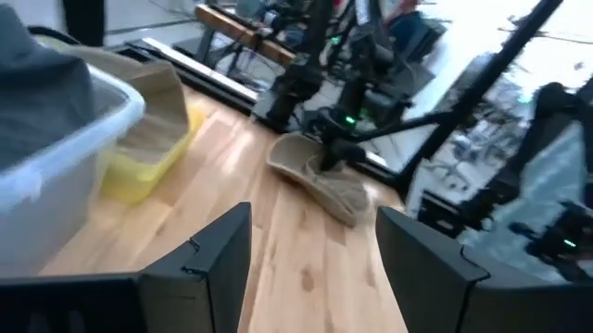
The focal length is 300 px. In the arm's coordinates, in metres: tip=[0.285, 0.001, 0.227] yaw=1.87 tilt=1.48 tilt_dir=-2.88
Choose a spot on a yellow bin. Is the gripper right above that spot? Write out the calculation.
Yellow bin: at (132, 177)
Going straight down, the gripper lands: below the picture
Error right in the picture ≈ -0.142 m
Error up in the picture ≈ 0.224 m
Picture right, in the arm's axes = (cos(yaw), sin(yaw)) = (cos(1.87), sin(1.87)) = (-0.295, 0.956)
Picture up, in the arm's axes = (-sin(yaw), cos(yaw)) = (-0.956, -0.295)
Move = error right * picture right + error up * picture up = -0.142 * (-0.295, 0.956) + 0.224 * (-0.956, -0.295) = (-0.172, -0.202) m
New position = tip + move = (0.285, 0.001) + (-0.172, -0.202) = (0.113, -0.201) m
Length of the move = sqrt((-0.172)^2 + (-0.202)^2) = 0.265 m
Lined up (within 0.02 m)? 0.265 >= 0.02, so no
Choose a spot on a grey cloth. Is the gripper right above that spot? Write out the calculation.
Grey cloth: at (48, 107)
Going straight down, the gripper lands: below the picture
Error right in the picture ≈ -0.196 m
Error up in the picture ≈ 0.151 m
Picture right, in the arm's axes = (cos(yaw), sin(yaw)) = (cos(1.87), sin(1.87)) = (-0.295, 0.956)
Picture up, in the arm's axes = (-sin(yaw), cos(yaw)) = (-0.956, -0.295)
Move = error right * picture right + error up * picture up = -0.196 * (-0.295, 0.956) + 0.151 * (-0.956, -0.295) = (-0.087, -0.232) m
New position = tip + move = (0.285, 0.001) + (-0.087, -0.232) = (0.198, -0.231) m
Length of the move = sqrt((-0.087)^2 + (-0.232)^2) = 0.248 m
Lined up (within 0.02 m)? 0.248 >= 0.02, so no
